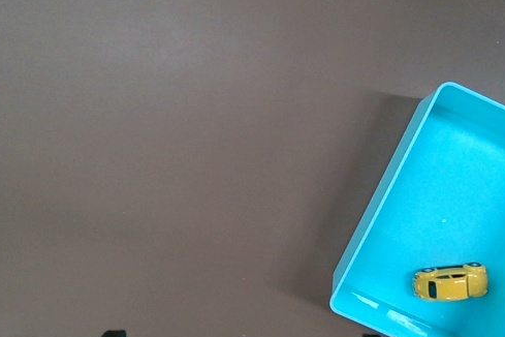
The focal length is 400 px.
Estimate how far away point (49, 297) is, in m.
0.67
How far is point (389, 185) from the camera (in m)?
0.48
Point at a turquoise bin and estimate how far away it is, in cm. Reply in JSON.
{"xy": [485, 185], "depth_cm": 58.7}
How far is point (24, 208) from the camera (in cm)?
64.7
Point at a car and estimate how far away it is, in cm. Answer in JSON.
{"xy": [461, 282], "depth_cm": 57.0}
